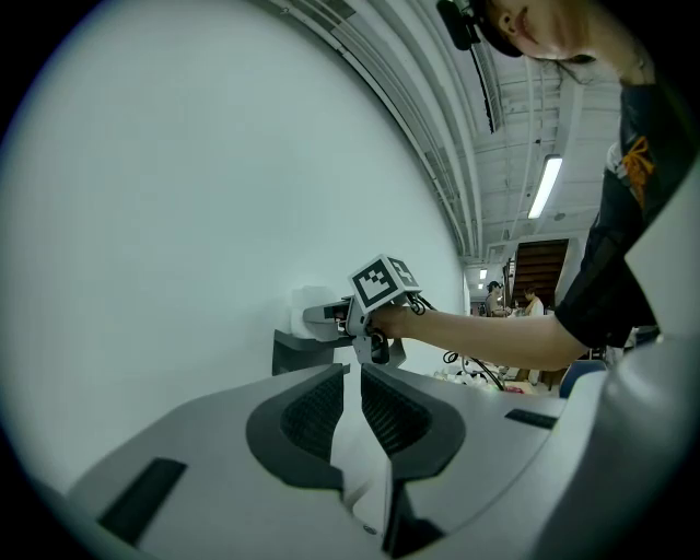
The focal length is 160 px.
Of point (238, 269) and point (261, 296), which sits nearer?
point (238, 269)

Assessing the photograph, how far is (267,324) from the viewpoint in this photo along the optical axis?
29.6 cm

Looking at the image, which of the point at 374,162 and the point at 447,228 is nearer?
the point at 374,162

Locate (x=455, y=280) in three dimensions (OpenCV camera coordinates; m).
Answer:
(1.802, -0.002, 2.569)

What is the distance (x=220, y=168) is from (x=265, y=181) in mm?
95

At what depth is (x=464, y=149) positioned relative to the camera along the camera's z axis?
3.427 ft

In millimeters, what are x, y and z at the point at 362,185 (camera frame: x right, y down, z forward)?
(45, -367, 582)

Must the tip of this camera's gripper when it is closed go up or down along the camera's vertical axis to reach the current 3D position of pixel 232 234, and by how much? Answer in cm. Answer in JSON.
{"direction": "up", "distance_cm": 13.6}

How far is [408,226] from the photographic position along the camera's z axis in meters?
0.920

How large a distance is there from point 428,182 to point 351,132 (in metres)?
1.418

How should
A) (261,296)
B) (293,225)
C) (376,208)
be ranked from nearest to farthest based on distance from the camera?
(261,296), (293,225), (376,208)

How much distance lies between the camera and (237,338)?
250 mm

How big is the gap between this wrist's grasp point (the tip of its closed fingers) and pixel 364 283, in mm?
130

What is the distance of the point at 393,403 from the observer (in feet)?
0.233

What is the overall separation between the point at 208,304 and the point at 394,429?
0.976 ft

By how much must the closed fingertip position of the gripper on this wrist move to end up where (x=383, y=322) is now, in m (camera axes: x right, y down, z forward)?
(0.041, 0.010, 0.134)

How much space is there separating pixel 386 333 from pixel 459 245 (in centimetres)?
364.2

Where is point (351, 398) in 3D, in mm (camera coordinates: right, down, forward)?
(2, 374, 457)

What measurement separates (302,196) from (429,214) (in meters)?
1.375

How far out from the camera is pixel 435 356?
1.284m

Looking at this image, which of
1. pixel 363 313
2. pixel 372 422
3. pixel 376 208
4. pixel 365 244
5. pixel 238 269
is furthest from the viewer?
pixel 376 208

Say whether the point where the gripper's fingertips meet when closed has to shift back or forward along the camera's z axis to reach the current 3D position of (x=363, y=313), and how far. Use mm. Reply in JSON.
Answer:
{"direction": "forward", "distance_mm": 113}

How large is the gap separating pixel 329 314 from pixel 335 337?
63mm

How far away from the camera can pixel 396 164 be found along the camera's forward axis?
2.961 ft

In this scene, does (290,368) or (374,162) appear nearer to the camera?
(290,368)

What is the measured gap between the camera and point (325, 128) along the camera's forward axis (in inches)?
17.33

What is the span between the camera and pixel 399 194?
0.874 meters
